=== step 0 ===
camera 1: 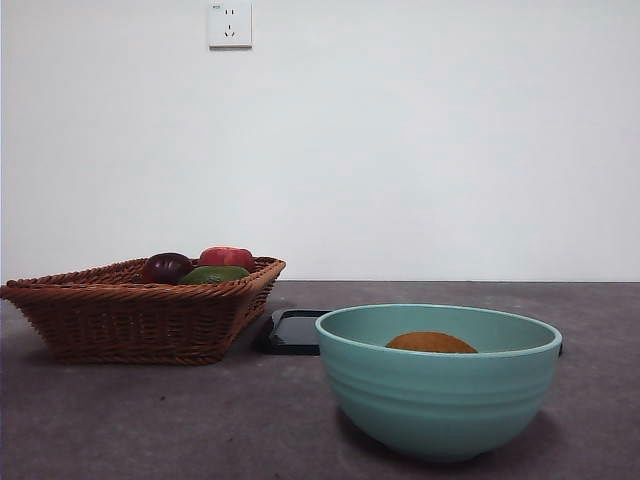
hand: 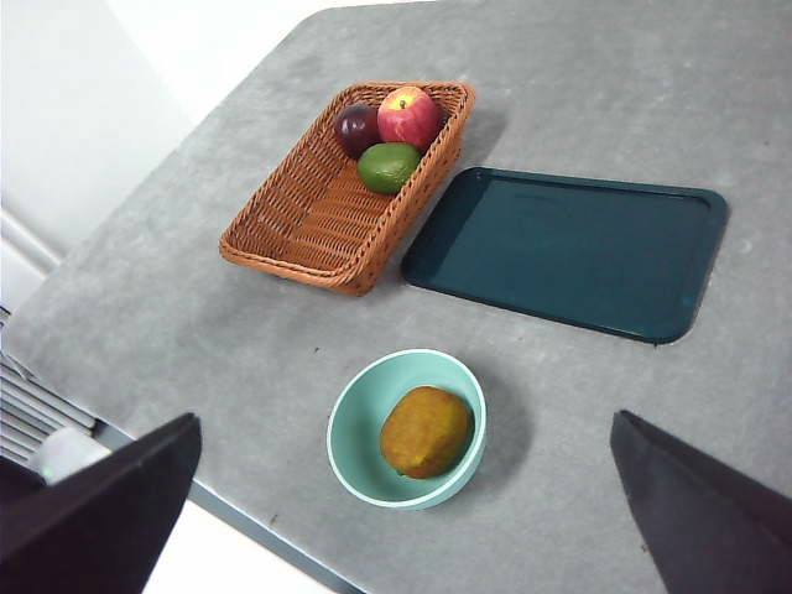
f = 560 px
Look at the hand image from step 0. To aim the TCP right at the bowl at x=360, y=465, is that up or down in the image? down
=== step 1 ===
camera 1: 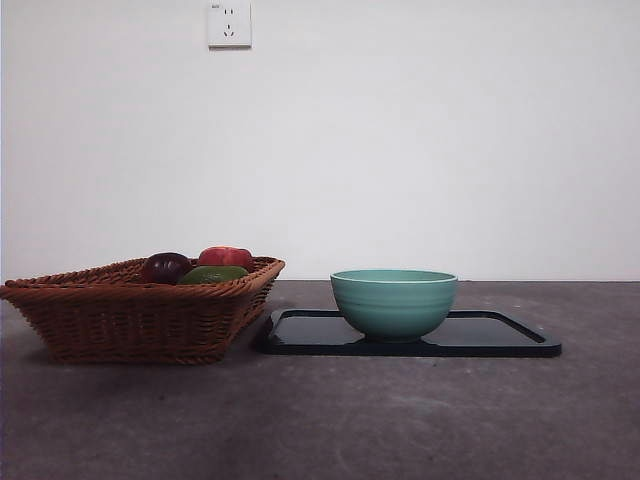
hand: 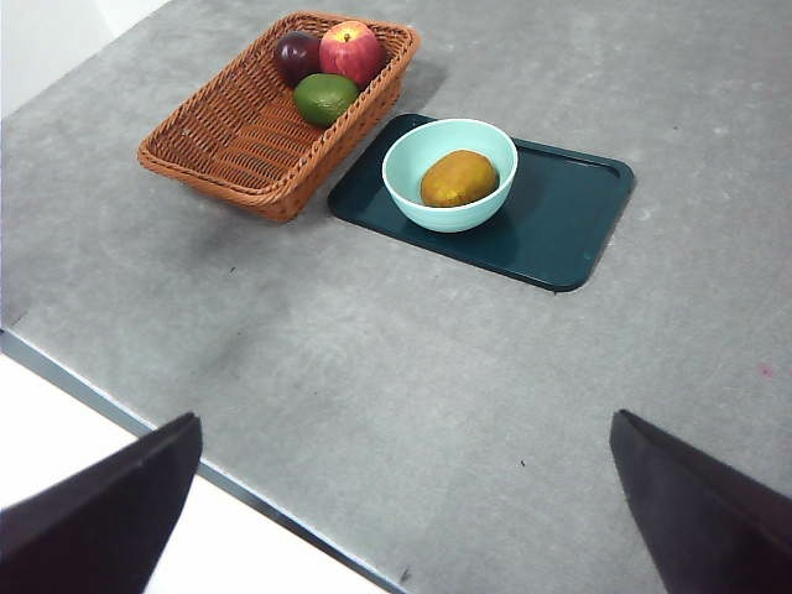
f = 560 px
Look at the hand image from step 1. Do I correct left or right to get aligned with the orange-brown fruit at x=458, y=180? right
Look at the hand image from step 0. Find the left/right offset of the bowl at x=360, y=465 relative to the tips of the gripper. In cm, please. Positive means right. -3
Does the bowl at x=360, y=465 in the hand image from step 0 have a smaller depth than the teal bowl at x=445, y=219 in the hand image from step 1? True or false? true
